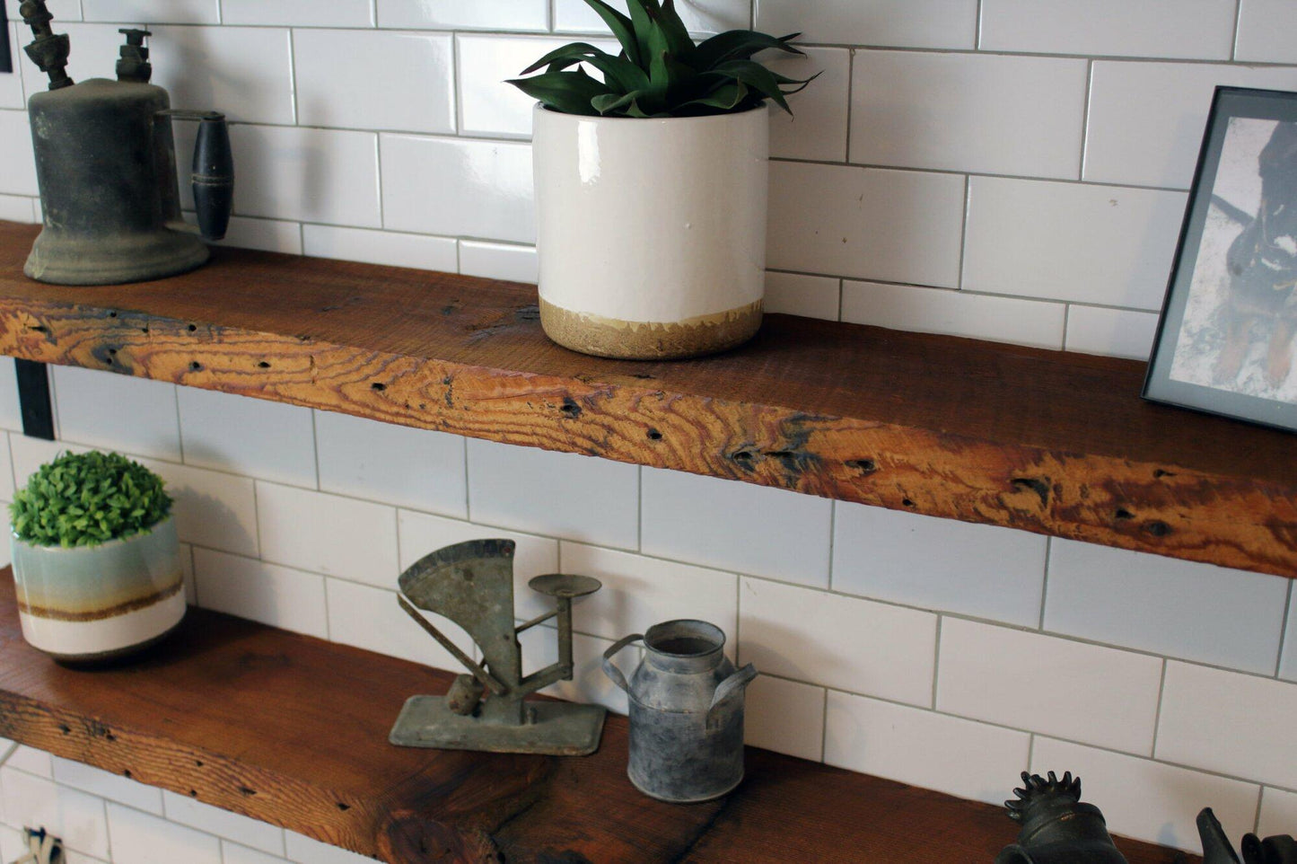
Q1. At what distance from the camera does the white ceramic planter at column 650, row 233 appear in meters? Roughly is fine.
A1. 1.02 m

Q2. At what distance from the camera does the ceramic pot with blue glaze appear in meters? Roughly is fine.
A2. 1.30 m

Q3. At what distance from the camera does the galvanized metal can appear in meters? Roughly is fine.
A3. 1.16 m

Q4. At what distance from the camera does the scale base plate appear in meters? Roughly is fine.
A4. 1.23 m

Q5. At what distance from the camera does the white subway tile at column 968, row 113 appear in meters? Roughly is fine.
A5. 1.08 m

